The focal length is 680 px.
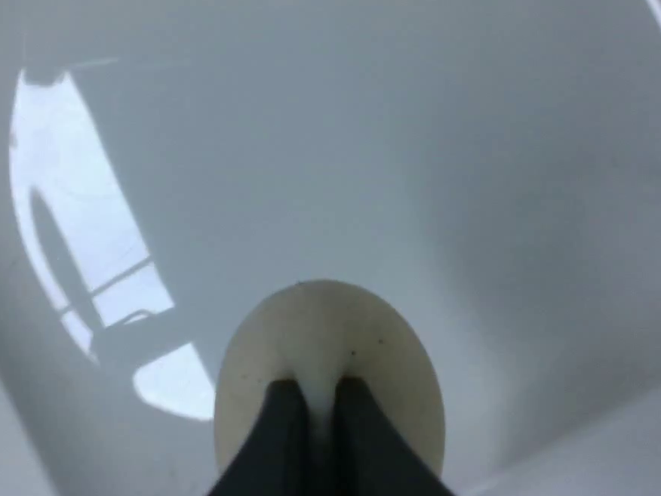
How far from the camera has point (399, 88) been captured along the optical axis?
0.205 metres

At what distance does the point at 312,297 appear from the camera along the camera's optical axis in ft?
0.395

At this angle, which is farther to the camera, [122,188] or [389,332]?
[122,188]

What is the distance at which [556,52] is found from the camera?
0.192 metres

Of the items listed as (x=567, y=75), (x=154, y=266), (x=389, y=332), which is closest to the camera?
(x=389, y=332)

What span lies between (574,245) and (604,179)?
0.019 m

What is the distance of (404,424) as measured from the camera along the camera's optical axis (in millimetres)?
119

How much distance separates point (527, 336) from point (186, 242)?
0.365 feet

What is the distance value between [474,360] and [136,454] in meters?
0.120

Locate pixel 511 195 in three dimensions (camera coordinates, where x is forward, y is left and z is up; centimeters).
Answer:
(19.8, -5.1, 1.5)

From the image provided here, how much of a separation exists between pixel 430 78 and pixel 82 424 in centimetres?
16.5

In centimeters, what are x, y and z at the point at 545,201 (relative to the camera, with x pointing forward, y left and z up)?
(19.5, -6.0, 1.3)

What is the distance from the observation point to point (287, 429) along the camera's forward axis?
9.6 centimetres

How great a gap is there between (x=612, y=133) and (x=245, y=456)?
0.145 metres

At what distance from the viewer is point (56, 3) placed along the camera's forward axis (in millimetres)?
236

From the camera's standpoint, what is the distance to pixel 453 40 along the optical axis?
0.657 feet

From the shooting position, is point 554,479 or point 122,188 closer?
point 554,479

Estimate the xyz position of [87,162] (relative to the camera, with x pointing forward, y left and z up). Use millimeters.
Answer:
(235, 85, 30)

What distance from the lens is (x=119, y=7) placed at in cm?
23.0

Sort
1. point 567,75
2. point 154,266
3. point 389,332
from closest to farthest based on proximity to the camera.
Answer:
point 389,332, point 567,75, point 154,266

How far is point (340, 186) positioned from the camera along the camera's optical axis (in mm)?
212

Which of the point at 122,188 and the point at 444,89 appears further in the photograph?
the point at 122,188

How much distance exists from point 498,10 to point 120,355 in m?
0.163
